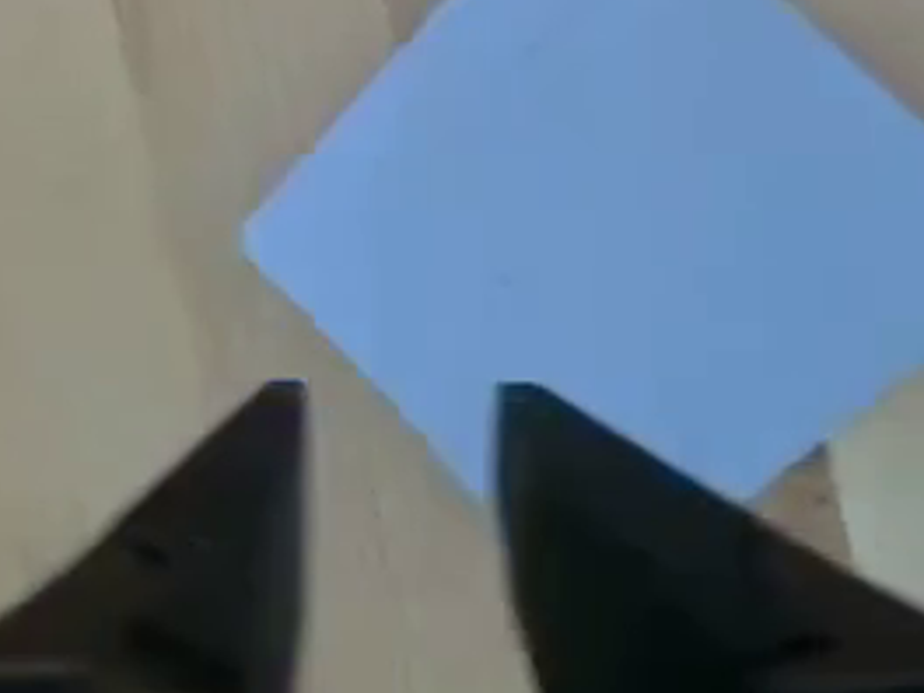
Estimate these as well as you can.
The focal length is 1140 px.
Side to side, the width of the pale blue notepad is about 7.8 cm.
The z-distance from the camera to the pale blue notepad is 15.6 cm.
